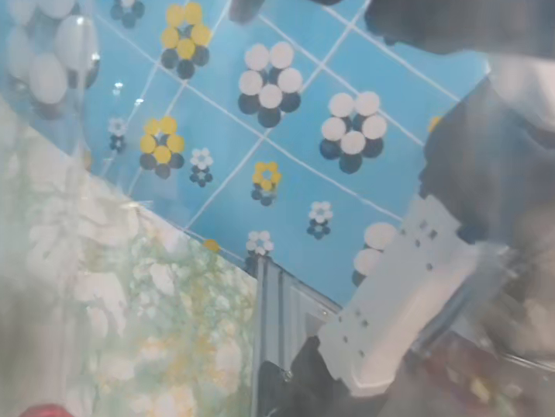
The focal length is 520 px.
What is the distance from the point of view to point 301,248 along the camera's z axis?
0.673 metres

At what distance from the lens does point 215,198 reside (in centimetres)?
62.8

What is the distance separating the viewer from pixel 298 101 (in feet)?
1.914

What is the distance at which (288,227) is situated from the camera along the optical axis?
66.9 cm
